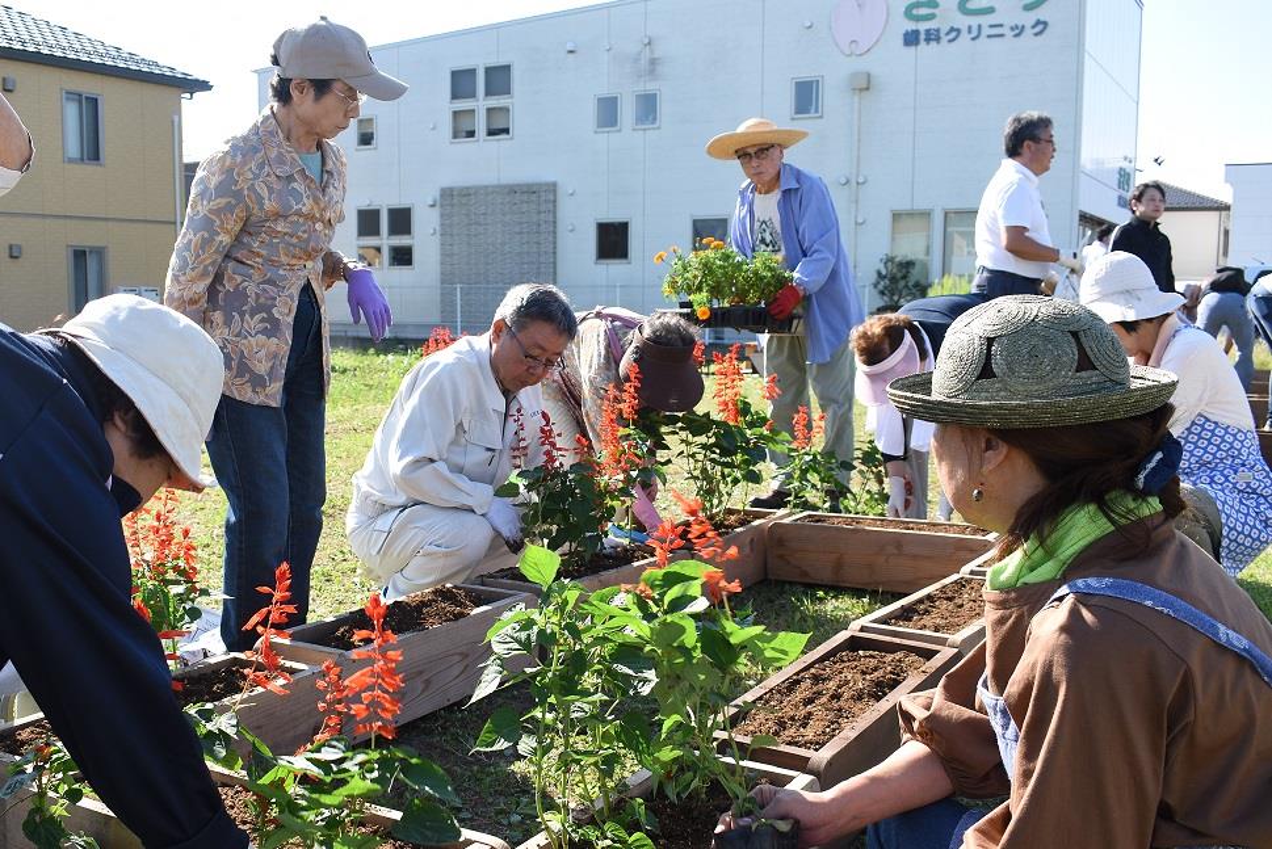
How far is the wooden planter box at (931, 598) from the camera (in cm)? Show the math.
Endpoints: (850, 625), (981, 637)
True span ≈ 37.2 cm
Span in pixels = √((981 - 850)² + (637 - 625)²) = 132 px
Focal length ≈ 1190 px
Depth = focal length × true span / span in pixels = 1190 × 37.2 / 132 = 335.4 cm
